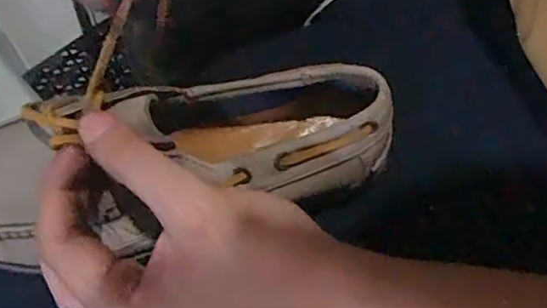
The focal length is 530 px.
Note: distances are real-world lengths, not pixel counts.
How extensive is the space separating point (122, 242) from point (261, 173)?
8.3 cm

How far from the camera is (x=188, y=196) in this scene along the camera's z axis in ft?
0.741

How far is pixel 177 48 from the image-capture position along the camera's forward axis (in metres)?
0.412

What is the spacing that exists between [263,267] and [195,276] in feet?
0.096

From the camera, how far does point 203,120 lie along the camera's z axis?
316 millimetres

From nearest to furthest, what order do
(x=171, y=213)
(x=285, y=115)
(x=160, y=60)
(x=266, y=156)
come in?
(x=171, y=213), (x=266, y=156), (x=285, y=115), (x=160, y=60)

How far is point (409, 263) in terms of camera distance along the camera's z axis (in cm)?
27.8

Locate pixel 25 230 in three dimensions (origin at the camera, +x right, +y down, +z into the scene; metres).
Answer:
(-0.129, 0.040, 0.292)

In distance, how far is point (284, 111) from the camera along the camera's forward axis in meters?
0.317

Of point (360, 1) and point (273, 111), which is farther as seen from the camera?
point (360, 1)

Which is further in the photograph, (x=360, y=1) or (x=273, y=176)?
(x=360, y=1)

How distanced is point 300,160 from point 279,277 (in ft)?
0.223

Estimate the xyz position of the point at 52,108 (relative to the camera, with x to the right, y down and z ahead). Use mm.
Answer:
(-106, -22, 264)

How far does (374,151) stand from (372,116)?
0.025m

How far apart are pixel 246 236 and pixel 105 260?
63 mm

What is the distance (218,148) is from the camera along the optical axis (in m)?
0.319

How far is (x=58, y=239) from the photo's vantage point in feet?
0.762

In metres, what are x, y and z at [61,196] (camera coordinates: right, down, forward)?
(-0.091, 0.018, 0.238)

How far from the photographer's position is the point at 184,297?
0.764 feet

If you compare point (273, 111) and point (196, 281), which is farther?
point (273, 111)

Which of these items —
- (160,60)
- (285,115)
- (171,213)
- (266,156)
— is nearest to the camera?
(171,213)

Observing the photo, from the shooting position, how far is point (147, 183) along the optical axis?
227mm
